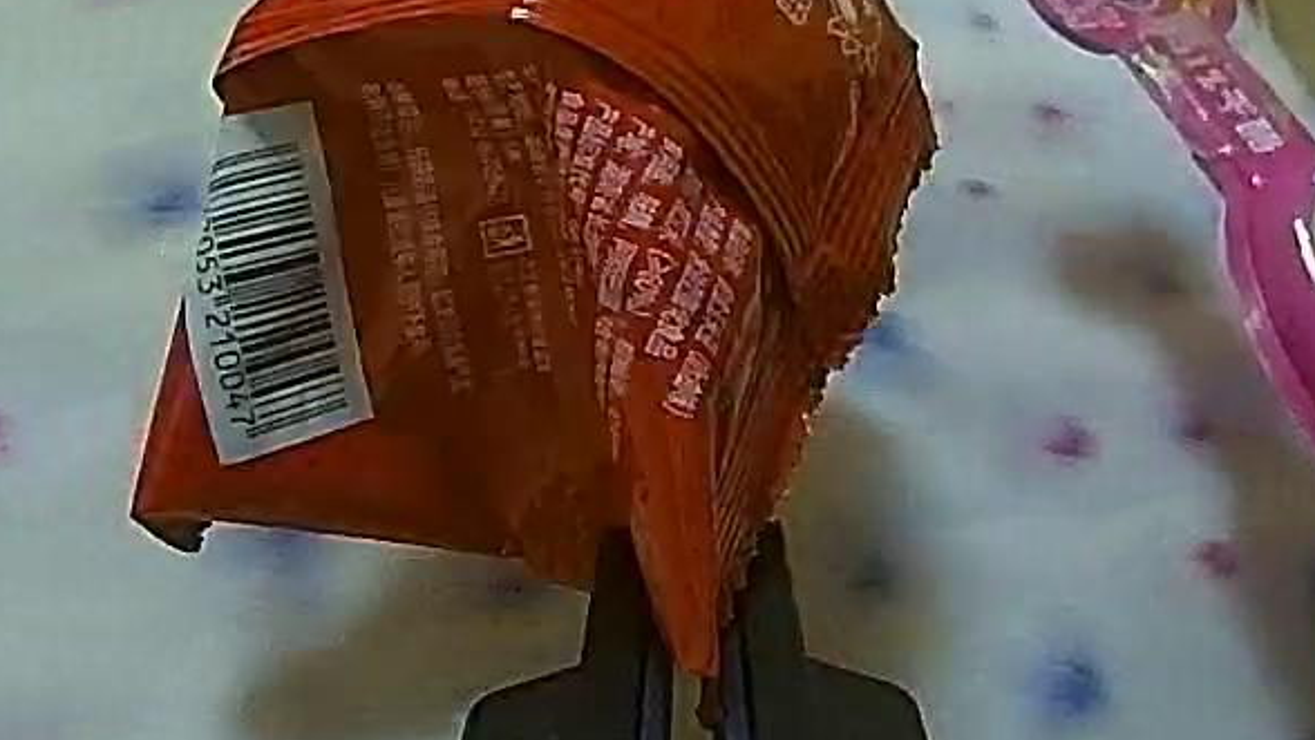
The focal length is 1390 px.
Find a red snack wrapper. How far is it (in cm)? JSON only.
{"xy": [573, 150], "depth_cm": 10.2}
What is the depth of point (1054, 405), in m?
0.183
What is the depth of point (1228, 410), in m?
0.191
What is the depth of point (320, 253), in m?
0.106
